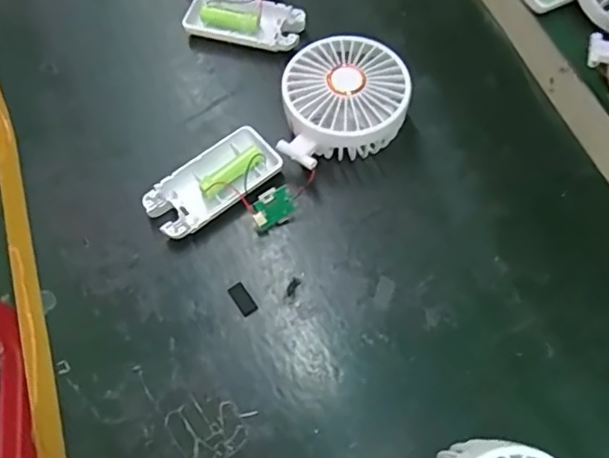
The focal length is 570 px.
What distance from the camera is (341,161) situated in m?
0.41

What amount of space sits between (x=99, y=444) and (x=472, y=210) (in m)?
0.28

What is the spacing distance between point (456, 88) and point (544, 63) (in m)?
0.08

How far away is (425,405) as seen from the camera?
1.090 feet

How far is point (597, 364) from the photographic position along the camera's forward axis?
1.116 feet

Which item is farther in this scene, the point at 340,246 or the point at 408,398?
the point at 340,246

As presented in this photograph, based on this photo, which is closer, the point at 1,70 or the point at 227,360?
the point at 227,360

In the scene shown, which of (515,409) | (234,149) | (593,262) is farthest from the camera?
(234,149)

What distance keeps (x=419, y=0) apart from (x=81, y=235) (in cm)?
33.6

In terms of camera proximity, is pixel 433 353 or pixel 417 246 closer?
pixel 433 353

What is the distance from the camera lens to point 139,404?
0.34 m

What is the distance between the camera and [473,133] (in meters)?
0.42

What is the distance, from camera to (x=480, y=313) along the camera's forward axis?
35.7 centimetres

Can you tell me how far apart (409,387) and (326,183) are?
6.06 inches

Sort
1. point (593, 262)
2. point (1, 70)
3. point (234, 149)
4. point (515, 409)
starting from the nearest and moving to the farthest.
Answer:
point (515, 409), point (593, 262), point (234, 149), point (1, 70)

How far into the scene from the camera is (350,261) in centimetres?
37.8

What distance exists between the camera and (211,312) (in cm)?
36.3

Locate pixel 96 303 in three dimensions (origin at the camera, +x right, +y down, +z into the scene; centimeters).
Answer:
(-13.6, 4.9, 36.9)

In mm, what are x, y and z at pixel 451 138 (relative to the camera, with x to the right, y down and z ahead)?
(108, -67, 418)

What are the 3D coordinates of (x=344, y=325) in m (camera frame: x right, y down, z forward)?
(0.025, 0.061, 0.359)

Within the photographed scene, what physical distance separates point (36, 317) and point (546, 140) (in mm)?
372

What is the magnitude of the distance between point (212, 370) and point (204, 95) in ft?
0.70

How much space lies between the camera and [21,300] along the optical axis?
14.43 inches
